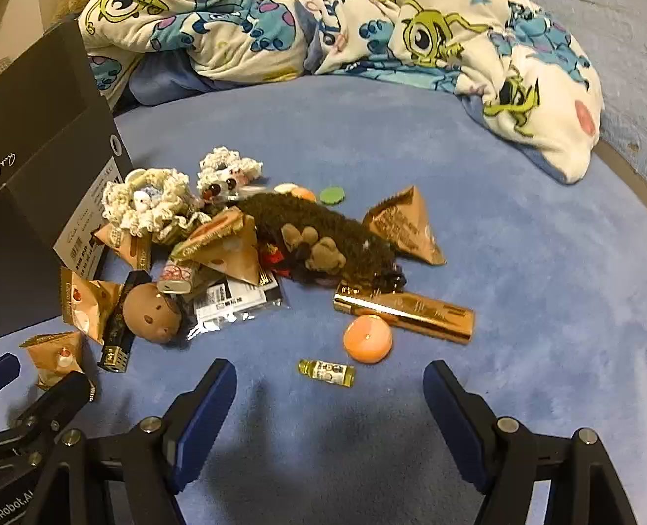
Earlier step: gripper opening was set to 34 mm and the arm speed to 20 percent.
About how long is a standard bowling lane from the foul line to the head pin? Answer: It is 60 feet, or about 18.3 metres, long.
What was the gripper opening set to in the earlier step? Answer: 34 mm
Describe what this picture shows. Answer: Small packets, trinkets and a fuzzy brown item lie in a pile on a soft surface beside a dark box, with a cartoon-patterned blanket behind them and black gripper parts in front.
How far apart, point to point, are the tiny yellow bottle near (326, 372) and the orange disc near (368, 338) (m)? Answer: 0.026
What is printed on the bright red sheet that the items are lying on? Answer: The sheet under the items is plain blue, not bright red.
Between pixel (360, 504) and the gold bar near (403, 310), what's the distance (m)? Answer: 0.102
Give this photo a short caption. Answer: Assorted snacks and trinkets near robot grippers
Please tell me the depth of the orange disc near (368, 338) as seen from the camera. (in m) Answer: 0.141
Need the closer of the tiny yellow bottle near (326, 372) and the cartoon-print quilt near (334, 23) to the camera. Answer: tiny yellow bottle
